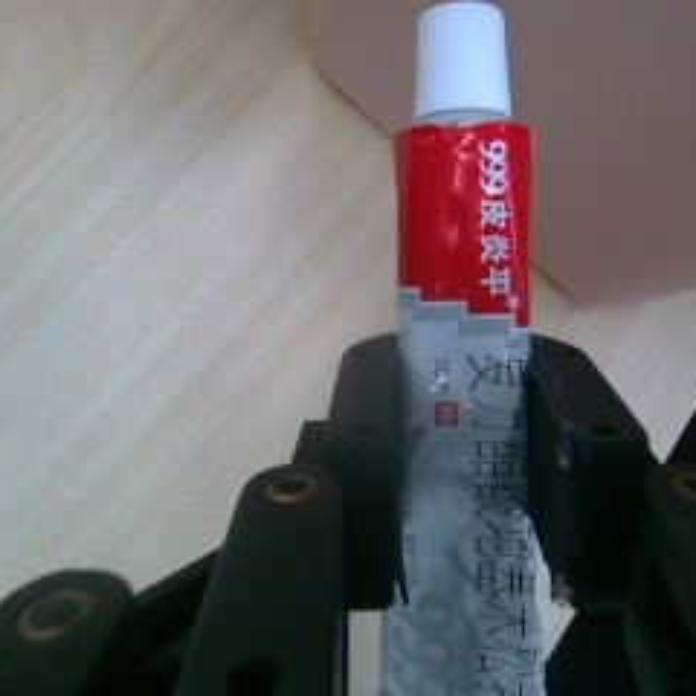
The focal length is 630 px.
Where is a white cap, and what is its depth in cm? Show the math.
Position in the image: (459, 56)
Edge pixels: (416, 62), (506, 62)
Apparent size = 506 - 416 = 90 px
Physical size ~ 1.4 cm
Distance from the camera = focal length * physical size / apparent size = 630 * 1.4 / 90 = 9.8 cm
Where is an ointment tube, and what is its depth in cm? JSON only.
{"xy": [462, 274], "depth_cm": 9.4}
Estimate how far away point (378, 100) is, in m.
0.20
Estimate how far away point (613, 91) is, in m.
0.13
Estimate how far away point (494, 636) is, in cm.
9.2
